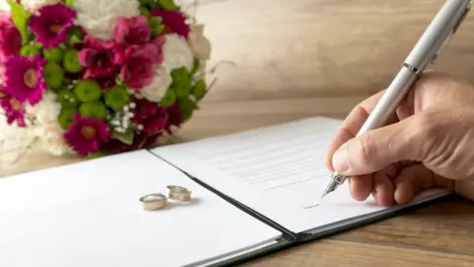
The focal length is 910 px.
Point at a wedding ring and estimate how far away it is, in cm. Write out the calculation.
Pixel: (154, 202)
Opposite edges: (141, 202), (167, 201)
Size in the image = √((167 − 141)² + (202 − 201)²) = 26 px
Actual size ≈ 1.8 cm
Distance = focal length × actual size / size in the image = 910 × 1.8 / 26 = 63.0 cm
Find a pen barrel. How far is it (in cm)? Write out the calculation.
Pixel: (390, 99)
Opposite edges: (358, 134), (413, 69)
Size in the image = √((413 − 358)² + (134 − 69)²) = 85 px
Actual size ≈ 5.8 cm
Distance = focal length × actual size / size in the image = 910 × 5.8 / 85 = 62.1 cm
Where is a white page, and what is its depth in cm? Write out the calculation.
Pixel: (273, 171)
Opposite edges: (154, 149), (442, 191)
Size in the image = √((442 − 154)² + (191 − 149)²) = 291 px
Actual size ≈ 23.1 cm
Distance = focal length × actual size / size in the image = 910 × 23.1 / 291 = 72.2 cm
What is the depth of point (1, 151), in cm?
87.8
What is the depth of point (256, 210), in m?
0.62
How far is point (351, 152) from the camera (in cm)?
60.5
